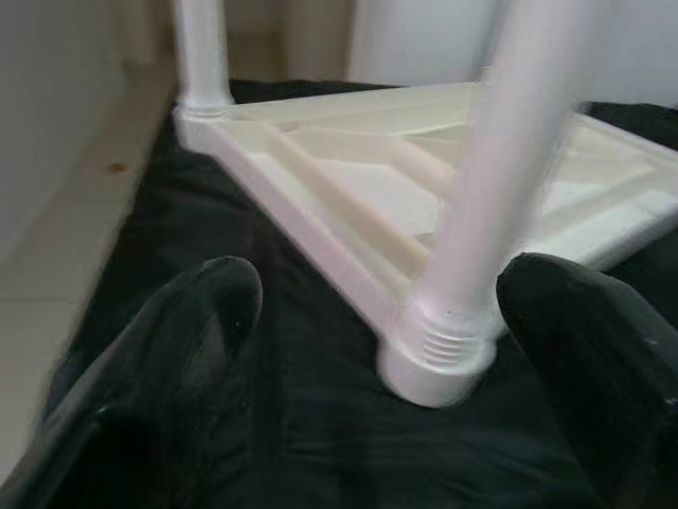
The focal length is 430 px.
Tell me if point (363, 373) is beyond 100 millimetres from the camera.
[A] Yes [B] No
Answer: [A] Yes
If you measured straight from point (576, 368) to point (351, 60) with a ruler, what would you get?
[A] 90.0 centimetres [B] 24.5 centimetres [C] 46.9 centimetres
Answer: [A] 90.0 centimetres
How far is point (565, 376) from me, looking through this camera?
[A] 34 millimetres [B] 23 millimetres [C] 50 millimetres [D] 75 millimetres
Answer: [D] 75 millimetres
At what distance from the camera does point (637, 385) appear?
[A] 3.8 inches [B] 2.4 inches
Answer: [B] 2.4 inches
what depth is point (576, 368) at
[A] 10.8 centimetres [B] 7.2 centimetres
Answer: [B] 7.2 centimetres
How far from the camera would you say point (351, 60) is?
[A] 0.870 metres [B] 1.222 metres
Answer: [A] 0.870 metres
